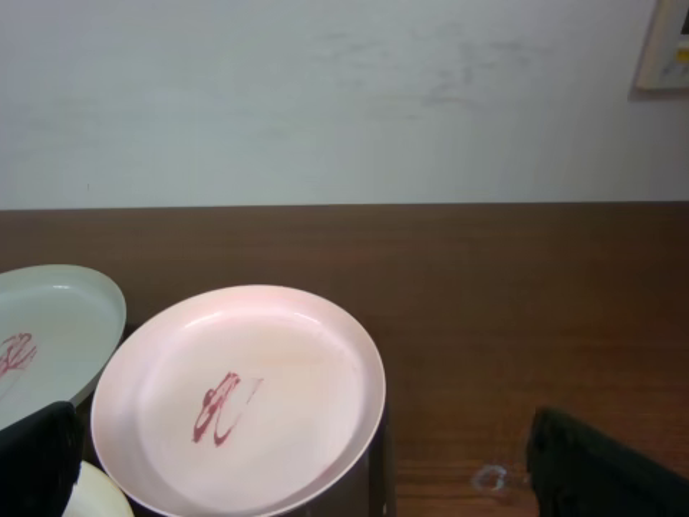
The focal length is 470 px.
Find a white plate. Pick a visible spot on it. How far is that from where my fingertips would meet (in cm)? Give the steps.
Where the fingertips would meet: at (300, 427), depth ≈ 9.5 cm
White plate: at (240, 399), depth ≈ 31.4 cm
Forward = object depth − fingertip depth = 31.4 − 9.5 = 21.9 cm
Right of the fingertips ≈ -4.1 cm
Down from the fingertips ≈ 6.2 cm
Straight-line distance = √(forward² + right² + down²) = √(21.9² + (-4.1)² + 6.2²) = 23.1 cm
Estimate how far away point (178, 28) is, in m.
0.543
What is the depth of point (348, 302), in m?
0.432
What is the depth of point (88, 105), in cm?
59.2
